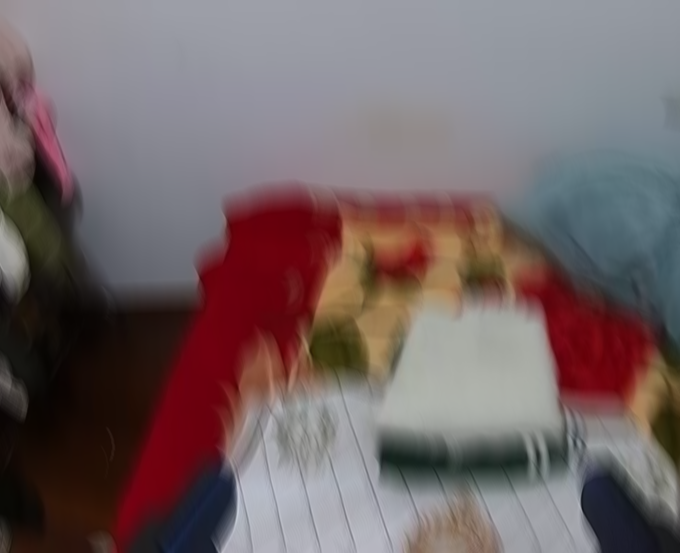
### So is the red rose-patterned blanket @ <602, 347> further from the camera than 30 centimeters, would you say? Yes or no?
yes

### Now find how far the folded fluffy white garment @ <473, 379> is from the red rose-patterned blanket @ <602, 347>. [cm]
38.5

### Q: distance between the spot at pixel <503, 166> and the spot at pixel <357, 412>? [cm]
79.9

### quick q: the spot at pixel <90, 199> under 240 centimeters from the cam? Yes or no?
yes

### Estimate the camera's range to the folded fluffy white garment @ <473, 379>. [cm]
61.0

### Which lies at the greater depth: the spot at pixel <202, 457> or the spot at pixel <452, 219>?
spot at pixel <452, 219>

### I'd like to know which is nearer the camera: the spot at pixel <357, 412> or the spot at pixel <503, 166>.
spot at pixel <357, 412>

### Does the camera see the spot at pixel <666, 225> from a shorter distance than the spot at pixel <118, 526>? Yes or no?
no

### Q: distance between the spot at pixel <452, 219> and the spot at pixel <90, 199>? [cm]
129.7

